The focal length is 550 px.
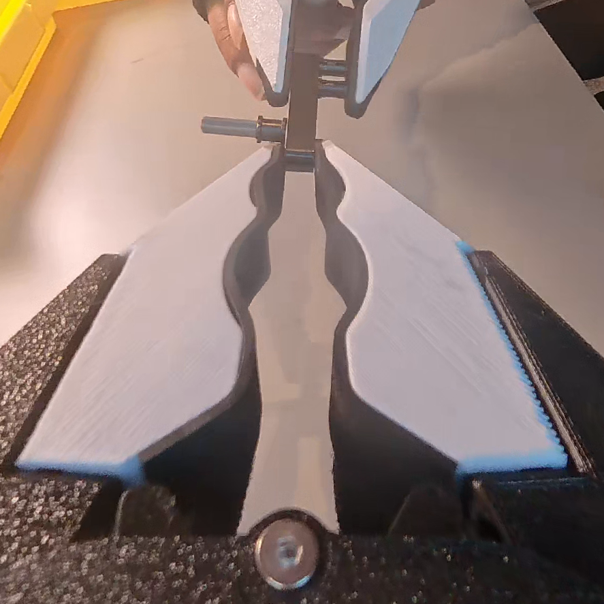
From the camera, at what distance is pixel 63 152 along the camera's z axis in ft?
1.122

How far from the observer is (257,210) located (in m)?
0.106

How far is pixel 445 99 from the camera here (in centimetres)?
30.4

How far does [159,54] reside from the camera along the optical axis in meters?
0.384

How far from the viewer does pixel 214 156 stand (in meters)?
0.314

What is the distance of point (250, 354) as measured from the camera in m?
0.081

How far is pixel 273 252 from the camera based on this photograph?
0.271 metres

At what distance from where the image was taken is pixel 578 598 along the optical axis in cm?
5.5
